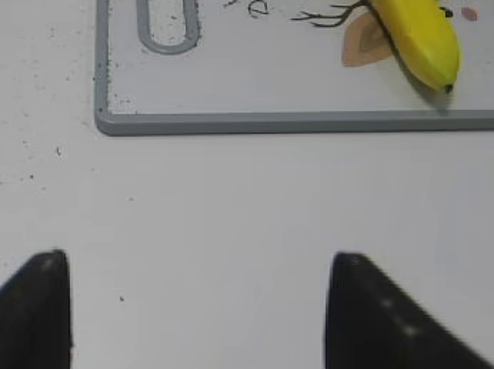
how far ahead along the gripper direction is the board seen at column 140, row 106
Looks like 296mm.

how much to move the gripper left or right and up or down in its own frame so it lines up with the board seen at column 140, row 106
The gripper should go 31mm left and 67mm down.

